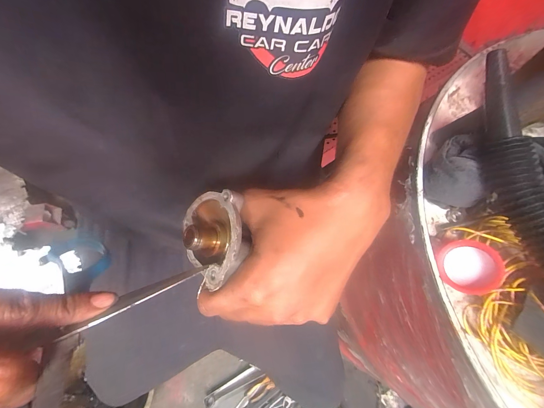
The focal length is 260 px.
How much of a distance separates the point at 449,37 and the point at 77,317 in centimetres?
33.1

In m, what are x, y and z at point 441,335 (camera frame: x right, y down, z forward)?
(0.162, 0.125, 0.245)

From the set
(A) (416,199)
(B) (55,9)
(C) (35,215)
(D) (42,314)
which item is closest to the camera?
(D) (42,314)

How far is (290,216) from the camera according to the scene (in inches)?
7.13

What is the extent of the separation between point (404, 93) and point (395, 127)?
4.5cm

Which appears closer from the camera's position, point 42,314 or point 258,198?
point 42,314

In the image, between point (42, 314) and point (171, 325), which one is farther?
point (171, 325)

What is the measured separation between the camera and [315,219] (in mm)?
177

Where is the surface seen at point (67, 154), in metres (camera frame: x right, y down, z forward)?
(-0.162, -0.039, 0.204)

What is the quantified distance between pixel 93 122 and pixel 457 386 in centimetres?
39.9

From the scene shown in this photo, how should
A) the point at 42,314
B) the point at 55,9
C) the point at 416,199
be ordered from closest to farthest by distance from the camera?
1. the point at 42,314
2. the point at 55,9
3. the point at 416,199

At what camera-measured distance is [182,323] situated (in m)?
0.376

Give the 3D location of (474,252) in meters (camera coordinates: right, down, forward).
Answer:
(0.181, 0.044, 0.230)

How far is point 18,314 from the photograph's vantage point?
120mm

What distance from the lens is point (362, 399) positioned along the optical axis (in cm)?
97.8

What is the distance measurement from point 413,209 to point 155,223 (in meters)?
0.268

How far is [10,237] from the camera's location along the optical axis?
0.905 meters

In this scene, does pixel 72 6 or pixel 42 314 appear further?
pixel 72 6

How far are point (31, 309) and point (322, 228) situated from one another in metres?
0.162

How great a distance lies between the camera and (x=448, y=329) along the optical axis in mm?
232

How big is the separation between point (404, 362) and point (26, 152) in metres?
0.466

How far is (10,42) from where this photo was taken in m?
0.152

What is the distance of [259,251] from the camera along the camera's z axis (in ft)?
0.568
